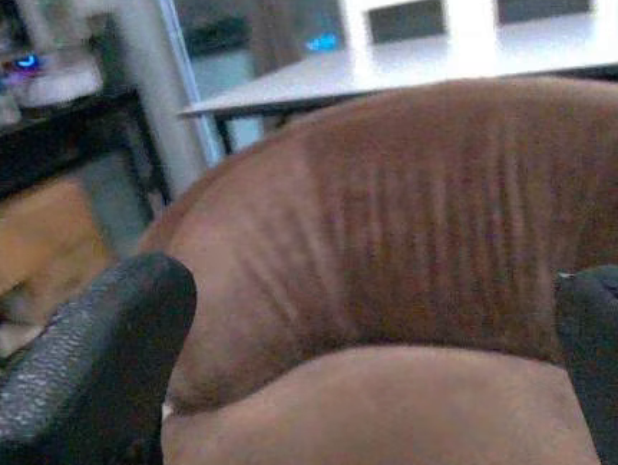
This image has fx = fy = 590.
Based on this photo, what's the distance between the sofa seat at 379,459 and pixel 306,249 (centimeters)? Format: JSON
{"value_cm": 33.7}

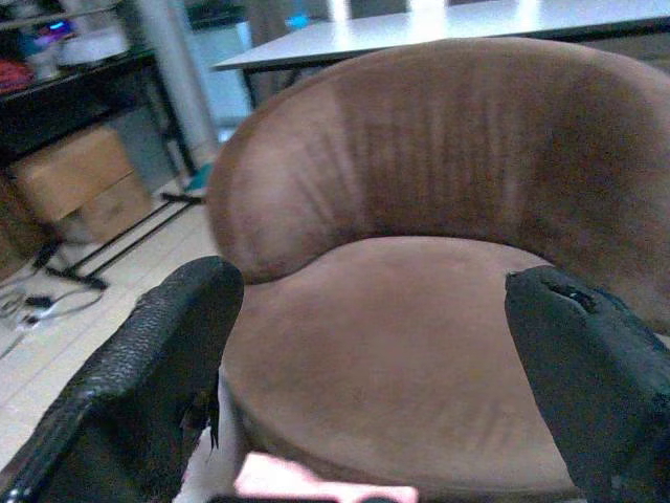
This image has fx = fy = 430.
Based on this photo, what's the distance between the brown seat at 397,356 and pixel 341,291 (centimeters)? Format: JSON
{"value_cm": 18.8}

